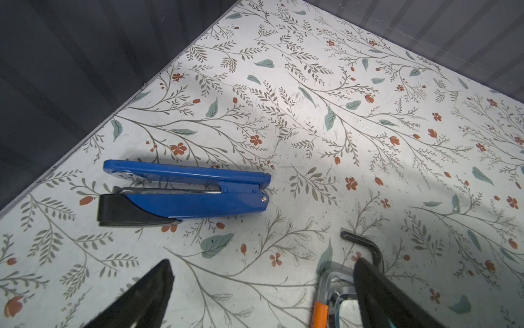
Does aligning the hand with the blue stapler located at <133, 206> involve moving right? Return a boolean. False
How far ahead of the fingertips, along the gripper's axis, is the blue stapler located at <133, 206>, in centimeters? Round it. 6 cm
